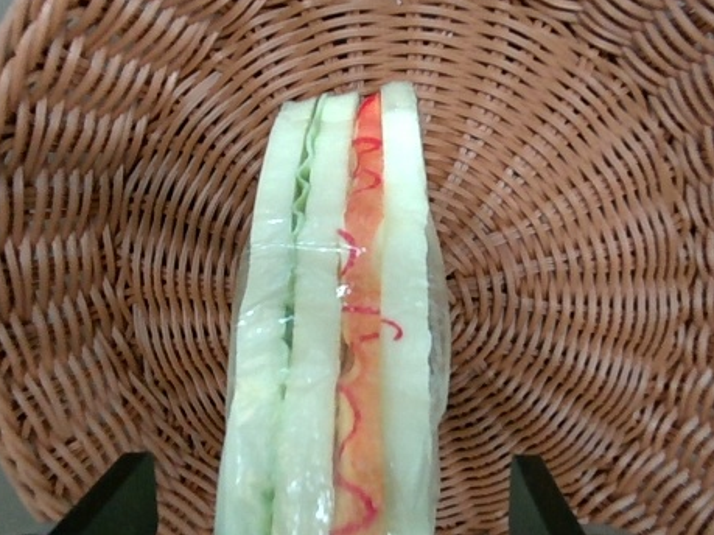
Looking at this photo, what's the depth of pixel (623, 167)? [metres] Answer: About 0.210 metres
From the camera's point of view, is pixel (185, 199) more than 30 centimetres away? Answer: Nope
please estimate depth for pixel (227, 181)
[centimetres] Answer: About 22.4 centimetres
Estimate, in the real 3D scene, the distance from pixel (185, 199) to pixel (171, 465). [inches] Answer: About 4.2 inches
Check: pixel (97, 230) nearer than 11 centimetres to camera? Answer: Nope
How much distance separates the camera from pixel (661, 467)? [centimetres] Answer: About 22.1 centimetres
